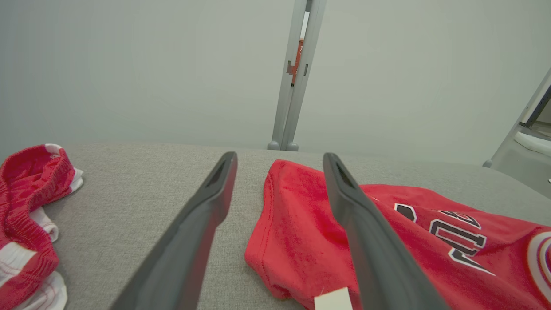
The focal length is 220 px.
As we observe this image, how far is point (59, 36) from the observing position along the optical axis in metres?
0.50

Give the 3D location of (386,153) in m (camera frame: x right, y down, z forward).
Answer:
(0.433, -0.007, 0.840)

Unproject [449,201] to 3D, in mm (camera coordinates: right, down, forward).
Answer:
(229, 61, 282)

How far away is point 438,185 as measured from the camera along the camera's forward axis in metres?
0.40

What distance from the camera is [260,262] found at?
0.19m

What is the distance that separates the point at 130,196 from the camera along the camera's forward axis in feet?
0.85

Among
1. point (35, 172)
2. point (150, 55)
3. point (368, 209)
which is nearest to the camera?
point (368, 209)

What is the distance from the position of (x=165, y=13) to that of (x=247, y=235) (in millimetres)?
571

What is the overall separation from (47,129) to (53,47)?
24.9 centimetres

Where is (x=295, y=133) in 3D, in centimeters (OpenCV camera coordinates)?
(7.1, -7.4, 74.1)

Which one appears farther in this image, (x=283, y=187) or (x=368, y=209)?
(x=283, y=187)

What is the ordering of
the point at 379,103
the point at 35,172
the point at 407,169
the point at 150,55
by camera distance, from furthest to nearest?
1. the point at 379,103
2. the point at 150,55
3. the point at 407,169
4. the point at 35,172

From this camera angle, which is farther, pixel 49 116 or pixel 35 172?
pixel 49 116

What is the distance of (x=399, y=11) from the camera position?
1.928 feet

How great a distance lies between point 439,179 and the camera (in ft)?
1.38

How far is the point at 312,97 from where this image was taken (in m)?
0.68

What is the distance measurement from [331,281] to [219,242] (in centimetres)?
11.6

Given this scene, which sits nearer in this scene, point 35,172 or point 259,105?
point 35,172

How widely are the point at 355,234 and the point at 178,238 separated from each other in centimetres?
5.5

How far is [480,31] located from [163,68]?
3.212ft

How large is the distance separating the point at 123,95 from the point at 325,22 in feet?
1.97

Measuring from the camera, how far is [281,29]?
569mm

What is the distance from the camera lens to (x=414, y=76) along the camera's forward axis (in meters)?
0.69
